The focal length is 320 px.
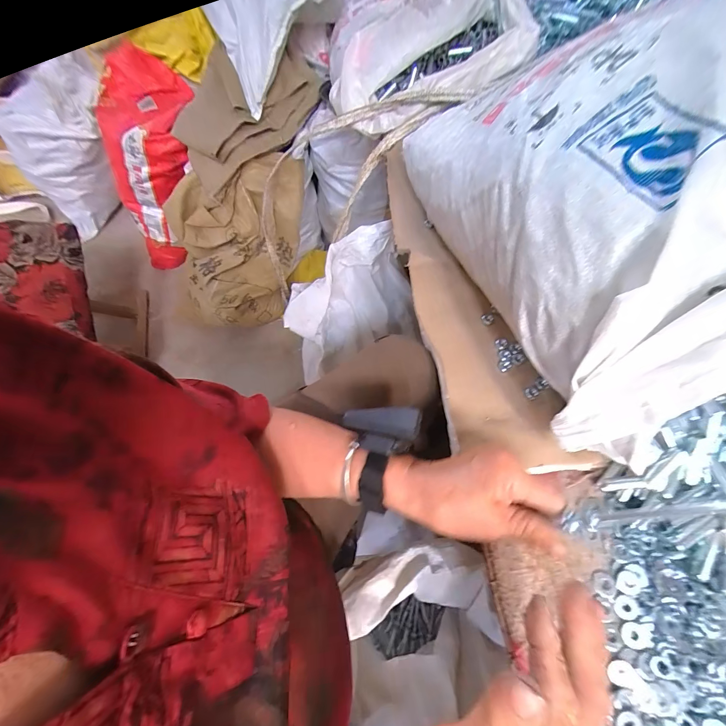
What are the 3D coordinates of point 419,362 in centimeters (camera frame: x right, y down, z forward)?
(6.9, -0.1, 38.5)

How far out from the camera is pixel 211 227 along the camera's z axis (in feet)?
2.58

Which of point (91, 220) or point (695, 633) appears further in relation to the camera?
point (91, 220)

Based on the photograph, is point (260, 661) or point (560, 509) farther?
point (560, 509)

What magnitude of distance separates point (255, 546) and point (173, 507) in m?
0.07

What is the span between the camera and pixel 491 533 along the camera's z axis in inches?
9.36

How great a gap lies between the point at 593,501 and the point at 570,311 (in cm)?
20.2

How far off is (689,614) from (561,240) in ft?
1.07

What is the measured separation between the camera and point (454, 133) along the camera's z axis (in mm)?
393

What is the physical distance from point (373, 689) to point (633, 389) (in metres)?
0.51

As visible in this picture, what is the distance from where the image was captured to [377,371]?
1.260 feet

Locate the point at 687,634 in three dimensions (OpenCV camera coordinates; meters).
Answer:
(0.265, 0.222, 0.259)

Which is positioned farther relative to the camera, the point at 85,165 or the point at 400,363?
the point at 85,165

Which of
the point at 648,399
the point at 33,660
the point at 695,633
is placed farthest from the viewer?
the point at 695,633

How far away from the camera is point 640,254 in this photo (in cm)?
22.0

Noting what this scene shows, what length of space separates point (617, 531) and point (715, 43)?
15.30 inches

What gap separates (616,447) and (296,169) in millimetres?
756

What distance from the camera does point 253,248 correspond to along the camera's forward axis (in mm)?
843

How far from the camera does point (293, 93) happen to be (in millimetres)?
824

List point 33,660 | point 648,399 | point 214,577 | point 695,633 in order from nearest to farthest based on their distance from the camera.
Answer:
point 33,660 < point 214,577 < point 648,399 < point 695,633

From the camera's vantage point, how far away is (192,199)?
741 mm

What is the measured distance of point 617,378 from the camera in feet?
0.79

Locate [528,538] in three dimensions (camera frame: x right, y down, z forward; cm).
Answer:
(12.4, 13.2, 23.9)
